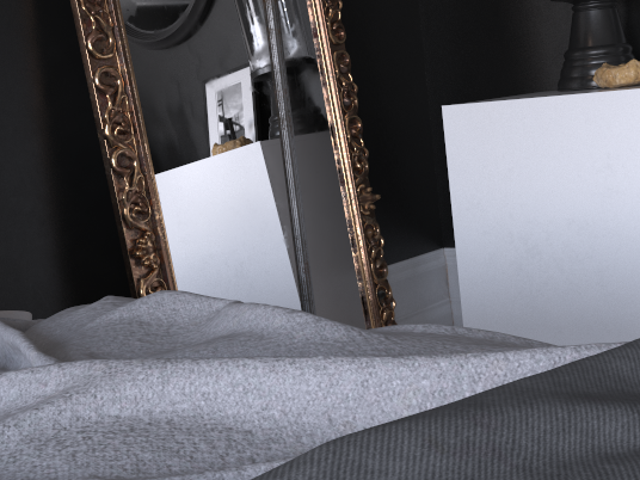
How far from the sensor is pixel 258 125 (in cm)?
312

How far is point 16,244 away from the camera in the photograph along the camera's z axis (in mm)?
2705

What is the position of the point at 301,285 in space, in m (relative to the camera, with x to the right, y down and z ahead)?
(-0.04, 0.11, 2.50)

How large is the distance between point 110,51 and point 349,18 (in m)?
1.12

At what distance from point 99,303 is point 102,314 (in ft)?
0.26

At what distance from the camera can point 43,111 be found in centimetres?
276

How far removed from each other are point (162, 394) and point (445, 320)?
122 inches

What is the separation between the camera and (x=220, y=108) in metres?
3.02

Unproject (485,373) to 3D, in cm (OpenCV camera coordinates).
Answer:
(15, 12, 93)

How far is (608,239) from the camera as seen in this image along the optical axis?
2.83 m

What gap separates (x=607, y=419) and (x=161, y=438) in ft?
1.26

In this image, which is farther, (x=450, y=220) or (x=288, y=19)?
(x=450, y=220)

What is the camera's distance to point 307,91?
10.8ft

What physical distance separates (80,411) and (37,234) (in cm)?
189

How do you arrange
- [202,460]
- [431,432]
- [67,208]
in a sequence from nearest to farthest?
[431,432] → [202,460] → [67,208]

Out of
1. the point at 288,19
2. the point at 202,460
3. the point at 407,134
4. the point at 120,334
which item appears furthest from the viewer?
the point at 407,134

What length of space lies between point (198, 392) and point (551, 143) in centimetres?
212

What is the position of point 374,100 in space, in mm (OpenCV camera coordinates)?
(192, -488, 3723)

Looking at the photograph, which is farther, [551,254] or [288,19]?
[288,19]

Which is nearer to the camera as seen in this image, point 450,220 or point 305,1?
point 305,1

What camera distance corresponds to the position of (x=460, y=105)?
3073 mm

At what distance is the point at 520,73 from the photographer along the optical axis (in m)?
3.67

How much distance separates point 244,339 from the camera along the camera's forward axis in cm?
123
